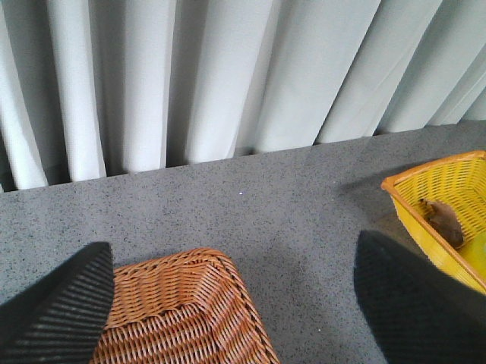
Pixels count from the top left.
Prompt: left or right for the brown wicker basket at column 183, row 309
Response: left

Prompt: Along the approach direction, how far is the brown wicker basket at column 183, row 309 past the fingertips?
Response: roughly 0.251 m

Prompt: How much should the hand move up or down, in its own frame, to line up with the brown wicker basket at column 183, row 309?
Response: 0.232 m down

